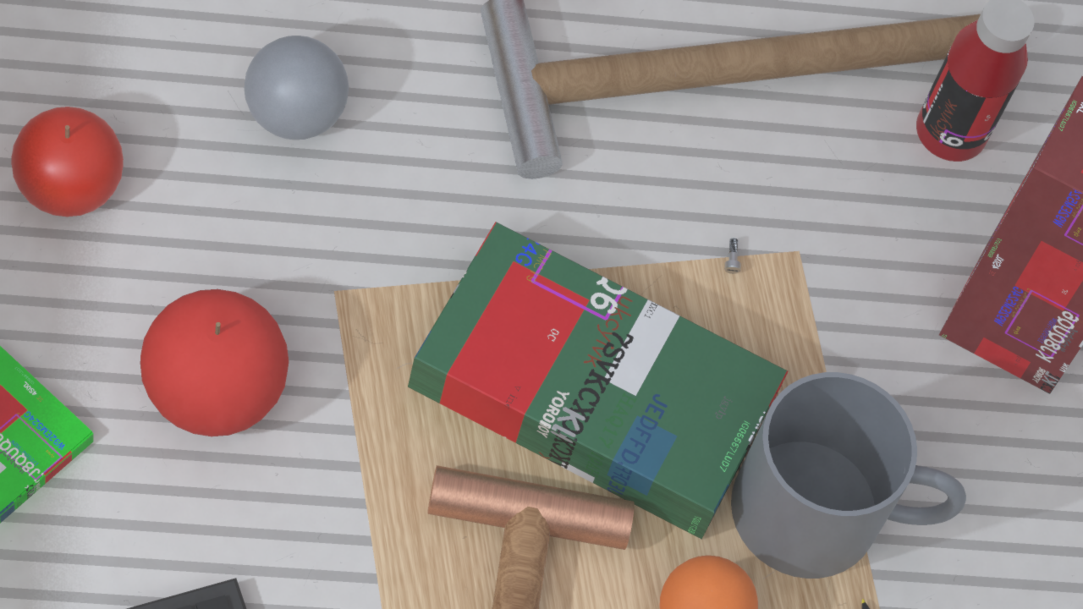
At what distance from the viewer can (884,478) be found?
5.559 feet

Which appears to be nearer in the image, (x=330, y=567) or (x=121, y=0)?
(x=330, y=567)

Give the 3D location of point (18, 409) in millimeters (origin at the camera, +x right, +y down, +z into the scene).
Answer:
(-284, 57, 1664)

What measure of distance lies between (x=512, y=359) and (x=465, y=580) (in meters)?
0.125

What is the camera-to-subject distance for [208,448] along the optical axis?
1682mm

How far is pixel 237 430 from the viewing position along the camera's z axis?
5.438 feet

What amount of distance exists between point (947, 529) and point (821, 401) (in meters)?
0.112

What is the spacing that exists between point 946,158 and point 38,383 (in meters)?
0.555

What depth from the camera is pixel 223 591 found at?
163.1 centimetres

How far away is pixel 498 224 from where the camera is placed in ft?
5.658

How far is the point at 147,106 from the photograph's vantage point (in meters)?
1.773

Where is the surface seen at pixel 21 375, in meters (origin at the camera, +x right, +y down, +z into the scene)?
(-0.284, 0.039, 1.673)

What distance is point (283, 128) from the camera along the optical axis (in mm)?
1742

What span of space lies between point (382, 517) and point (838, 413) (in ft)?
0.846

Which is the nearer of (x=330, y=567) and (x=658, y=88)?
(x=330, y=567)

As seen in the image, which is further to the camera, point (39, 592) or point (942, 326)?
point (942, 326)

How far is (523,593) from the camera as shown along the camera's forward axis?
5.383ft
